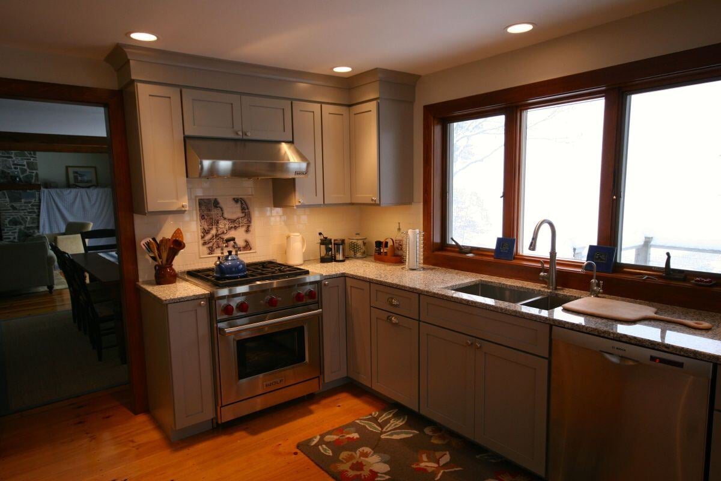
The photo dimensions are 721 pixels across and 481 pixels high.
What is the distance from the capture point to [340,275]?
130 inches

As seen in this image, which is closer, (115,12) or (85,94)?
(115,12)

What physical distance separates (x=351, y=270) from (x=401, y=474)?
4.69 feet

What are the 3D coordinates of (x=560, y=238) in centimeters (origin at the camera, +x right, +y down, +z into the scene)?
(128, -1, 289)

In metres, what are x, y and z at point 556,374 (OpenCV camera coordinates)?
(0.93, 0.64, 2.13)

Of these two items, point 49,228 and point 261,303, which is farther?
point 49,228

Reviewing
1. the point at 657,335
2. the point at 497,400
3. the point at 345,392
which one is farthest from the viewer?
the point at 345,392

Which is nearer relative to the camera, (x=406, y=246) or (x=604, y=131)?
(x=604, y=131)

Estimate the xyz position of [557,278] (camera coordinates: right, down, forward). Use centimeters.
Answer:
(119, 23, 273)

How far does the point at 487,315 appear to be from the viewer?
239 cm

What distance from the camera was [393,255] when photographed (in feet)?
12.2

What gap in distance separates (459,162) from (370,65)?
0.99 meters

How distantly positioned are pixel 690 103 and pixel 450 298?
157 cm

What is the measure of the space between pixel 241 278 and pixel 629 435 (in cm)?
225

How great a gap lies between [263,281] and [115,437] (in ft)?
4.41

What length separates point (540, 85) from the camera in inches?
110

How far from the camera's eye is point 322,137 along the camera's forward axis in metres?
3.56

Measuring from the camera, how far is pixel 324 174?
359 centimetres

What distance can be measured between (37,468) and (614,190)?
3621 millimetres

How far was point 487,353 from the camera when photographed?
241cm

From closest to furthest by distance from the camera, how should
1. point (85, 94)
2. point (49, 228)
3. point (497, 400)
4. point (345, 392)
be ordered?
point (497, 400)
point (85, 94)
point (345, 392)
point (49, 228)

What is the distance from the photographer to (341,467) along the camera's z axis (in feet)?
8.14

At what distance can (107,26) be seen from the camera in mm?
2307
